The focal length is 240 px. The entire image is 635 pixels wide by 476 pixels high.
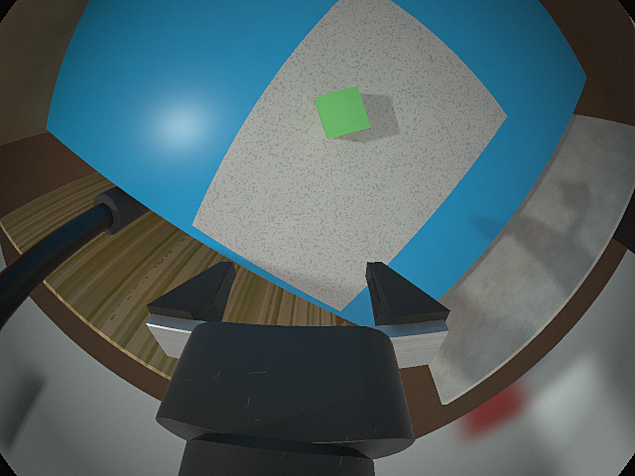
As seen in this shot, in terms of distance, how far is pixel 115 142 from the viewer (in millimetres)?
298

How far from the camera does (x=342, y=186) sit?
0.342 meters

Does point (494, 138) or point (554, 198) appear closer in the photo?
point (494, 138)

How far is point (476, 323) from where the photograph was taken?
0.450 meters

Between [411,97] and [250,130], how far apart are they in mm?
234

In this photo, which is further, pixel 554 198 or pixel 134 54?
pixel 554 198

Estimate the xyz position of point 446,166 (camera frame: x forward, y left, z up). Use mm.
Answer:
(322, -201, 112)

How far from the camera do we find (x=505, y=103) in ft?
0.871

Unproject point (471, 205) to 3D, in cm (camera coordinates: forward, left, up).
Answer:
(35.0, -26.6, 5.6)

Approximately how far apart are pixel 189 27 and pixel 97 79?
219 millimetres

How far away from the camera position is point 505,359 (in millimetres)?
334

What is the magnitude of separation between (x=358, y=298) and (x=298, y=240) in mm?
165

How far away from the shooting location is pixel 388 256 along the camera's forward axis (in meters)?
0.394

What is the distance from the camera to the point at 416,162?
0.322 meters

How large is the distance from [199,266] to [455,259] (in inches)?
25.15

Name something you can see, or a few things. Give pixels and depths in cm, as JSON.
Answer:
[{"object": "cube", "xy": [341, 112], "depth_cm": 24.9}]

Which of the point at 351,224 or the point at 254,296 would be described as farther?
the point at 254,296

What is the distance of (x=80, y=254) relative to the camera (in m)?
0.368
